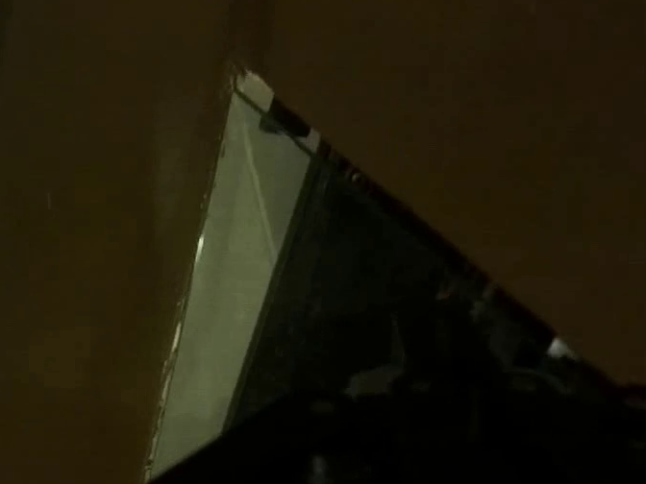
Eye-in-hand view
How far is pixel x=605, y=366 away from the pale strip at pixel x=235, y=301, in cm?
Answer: 26.1
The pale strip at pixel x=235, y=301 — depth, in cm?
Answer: 43.4
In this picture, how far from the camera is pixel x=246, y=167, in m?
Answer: 0.397
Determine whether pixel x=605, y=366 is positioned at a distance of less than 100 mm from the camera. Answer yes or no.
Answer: No.
